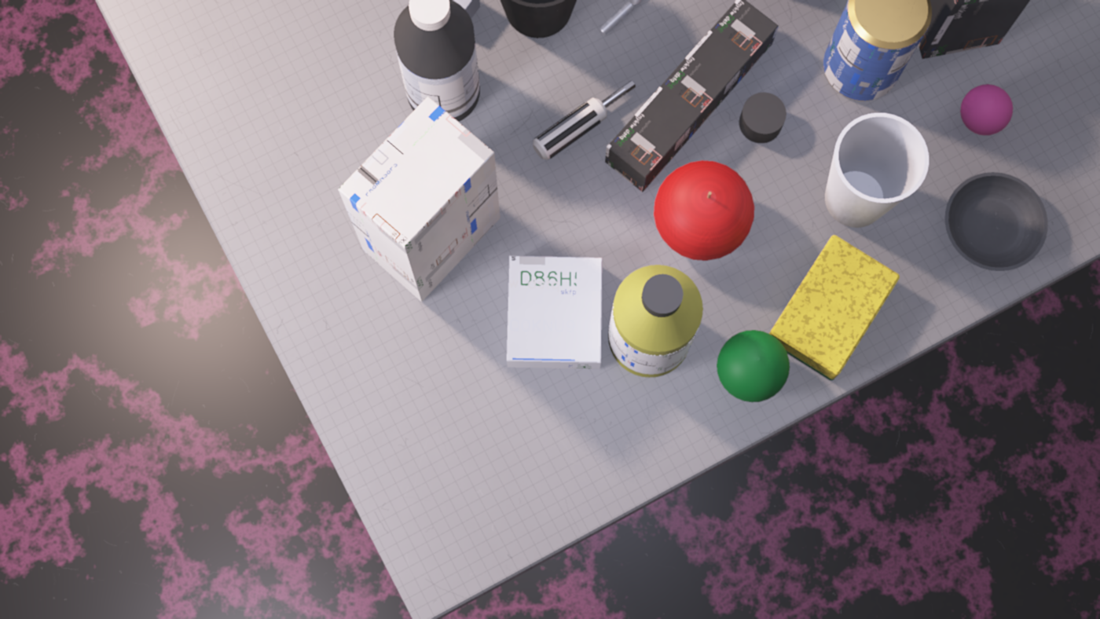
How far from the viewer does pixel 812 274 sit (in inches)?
51.00

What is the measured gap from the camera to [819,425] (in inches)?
83.19

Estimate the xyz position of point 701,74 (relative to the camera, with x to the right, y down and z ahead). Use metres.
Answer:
(0.126, -0.196, 1.323)

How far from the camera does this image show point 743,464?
6.891 feet

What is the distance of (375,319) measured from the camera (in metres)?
1.316

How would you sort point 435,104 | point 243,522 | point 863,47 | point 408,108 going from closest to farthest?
point 435,104 < point 863,47 < point 408,108 < point 243,522

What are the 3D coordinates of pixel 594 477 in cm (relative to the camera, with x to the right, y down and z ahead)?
(3.6, 13.6, 128.7)

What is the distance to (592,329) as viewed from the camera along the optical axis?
1.286 metres

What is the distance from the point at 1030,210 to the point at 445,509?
545mm

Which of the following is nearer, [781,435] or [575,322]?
[575,322]

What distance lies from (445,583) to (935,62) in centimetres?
60.7

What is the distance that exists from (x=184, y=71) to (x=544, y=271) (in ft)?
1.183

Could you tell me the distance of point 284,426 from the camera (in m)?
2.109

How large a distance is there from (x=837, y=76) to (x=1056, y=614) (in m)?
1.018

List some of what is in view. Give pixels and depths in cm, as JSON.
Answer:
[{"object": "screwdriver", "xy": [576, 124], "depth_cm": 133.3}, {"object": "box", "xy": [691, 94], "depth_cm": 131.9}]

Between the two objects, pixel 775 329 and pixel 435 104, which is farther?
pixel 775 329

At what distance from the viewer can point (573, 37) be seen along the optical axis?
1374 mm

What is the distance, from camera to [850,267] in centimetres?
129.7
